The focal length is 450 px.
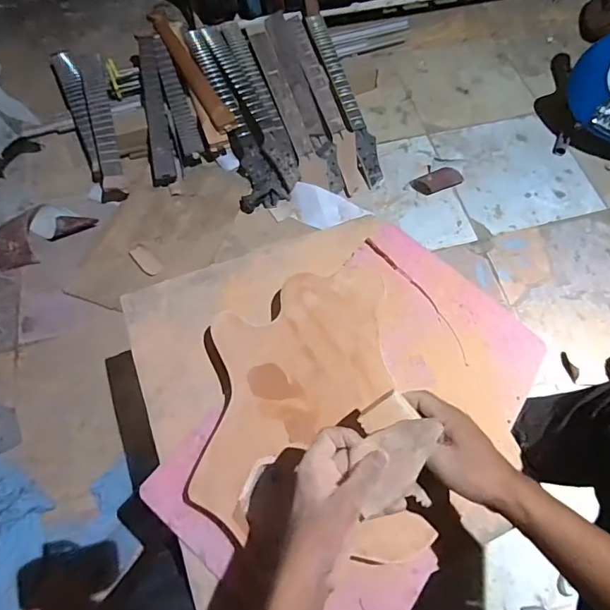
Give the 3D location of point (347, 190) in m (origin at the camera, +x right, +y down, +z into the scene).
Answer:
(0.123, -0.328, 1.250)

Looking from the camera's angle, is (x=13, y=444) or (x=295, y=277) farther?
(x=13, y=444)

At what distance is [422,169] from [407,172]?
44 millimetres

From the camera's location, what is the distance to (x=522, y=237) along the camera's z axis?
118.2 centimetres

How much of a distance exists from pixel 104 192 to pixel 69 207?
0.098 m

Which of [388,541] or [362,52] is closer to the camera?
[388,541]

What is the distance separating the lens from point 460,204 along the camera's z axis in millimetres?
1223

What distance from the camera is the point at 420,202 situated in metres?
1.235

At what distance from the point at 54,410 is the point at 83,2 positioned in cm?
147.4

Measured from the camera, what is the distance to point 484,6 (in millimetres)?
1597

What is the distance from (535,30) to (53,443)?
1.922m

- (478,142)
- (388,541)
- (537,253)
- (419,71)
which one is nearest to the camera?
(388,541)

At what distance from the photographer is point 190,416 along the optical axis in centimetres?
64.8

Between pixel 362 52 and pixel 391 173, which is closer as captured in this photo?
pixel 391 173

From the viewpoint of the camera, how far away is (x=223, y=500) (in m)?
0.553

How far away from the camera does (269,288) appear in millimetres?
718

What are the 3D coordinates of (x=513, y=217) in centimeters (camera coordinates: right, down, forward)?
(58.1, -24.4, 120.3)

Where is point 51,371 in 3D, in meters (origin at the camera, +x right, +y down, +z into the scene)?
(-0.593, 0.151, 1.113)

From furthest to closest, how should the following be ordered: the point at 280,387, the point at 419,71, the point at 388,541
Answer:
the point at 419,71
the point at 280,387
the point at 388,541

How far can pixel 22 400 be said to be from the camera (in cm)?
108.5

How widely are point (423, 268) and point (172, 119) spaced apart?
3.052 feet

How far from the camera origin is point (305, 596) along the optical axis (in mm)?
381

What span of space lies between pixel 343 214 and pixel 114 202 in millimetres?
638
